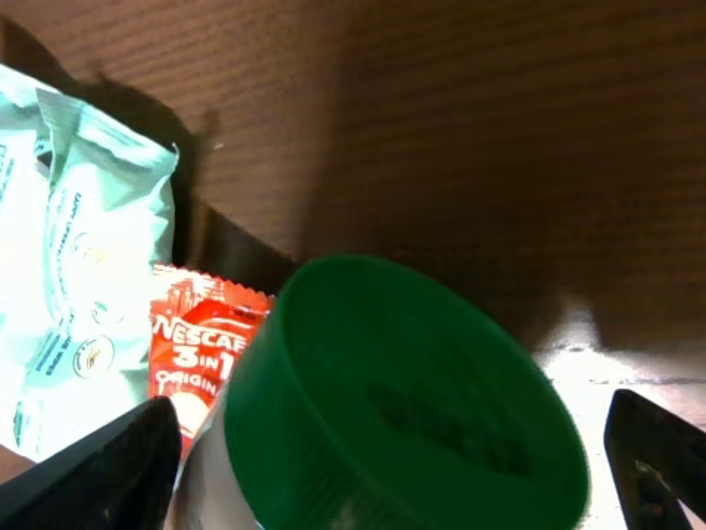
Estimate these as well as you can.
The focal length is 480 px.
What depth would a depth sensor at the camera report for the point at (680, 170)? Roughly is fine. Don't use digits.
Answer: Four inches.
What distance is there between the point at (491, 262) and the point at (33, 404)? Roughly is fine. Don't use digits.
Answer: Five inches.
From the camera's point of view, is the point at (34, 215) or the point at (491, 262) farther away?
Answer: The point at (34, 215).
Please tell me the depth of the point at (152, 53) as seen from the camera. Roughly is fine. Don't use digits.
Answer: Five inches.
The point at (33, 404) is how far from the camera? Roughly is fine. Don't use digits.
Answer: Six inches.
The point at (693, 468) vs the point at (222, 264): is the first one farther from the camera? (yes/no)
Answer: No.
